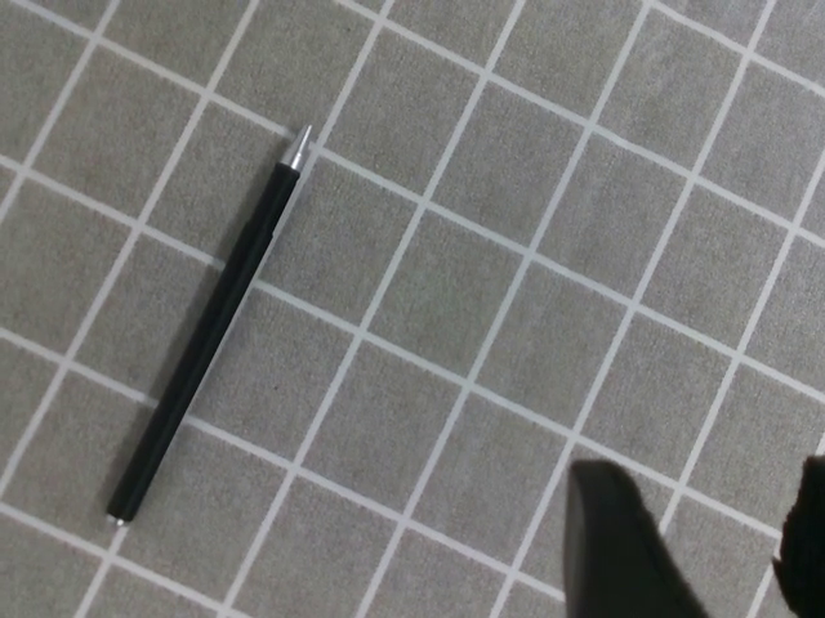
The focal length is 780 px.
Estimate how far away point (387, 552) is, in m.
0.253
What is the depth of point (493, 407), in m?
0.259
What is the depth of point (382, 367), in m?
0.258
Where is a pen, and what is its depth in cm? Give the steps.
Pixel: (213, 321)
Endpoints: (114, 521), (311, 126)
Apparent size = sqrt((311 - 114)^2 + (521 - 126)^2) = 441 px
True size ≈ 14.3 cm
Distance = focal length * true size / apparent size = 780 * 14.3 / 441 = 25.3 cm
